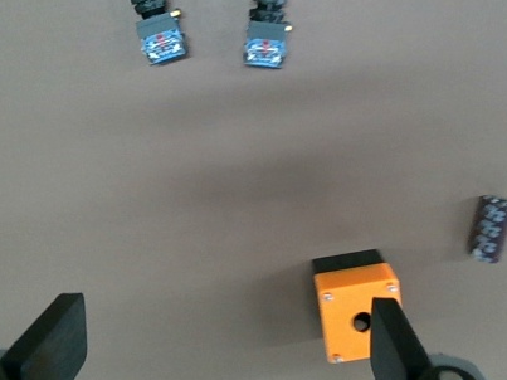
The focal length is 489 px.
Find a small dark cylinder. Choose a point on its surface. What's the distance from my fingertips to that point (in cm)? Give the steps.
Where the fingertips would meet: at (233, 309), depth ~ 16.4 cm
Small dark cylinder: at (492, 228), depth ~ 47.5 cm
Forward = object depth - fingertip depth = 47.5 - 16.4 = 31.1 cm
Right of the fingertips ~ 23.4 cm
Down from the fingertips ~ 3.4 cm
Total distance = sqrt(forward**2 + right**2 + down**2) = sqrt(31.1**2 + 23.4**2 + 3.4**2) = 39.1 cm
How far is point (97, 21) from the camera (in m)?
0.441
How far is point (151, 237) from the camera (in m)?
0.489
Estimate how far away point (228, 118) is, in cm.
46.5
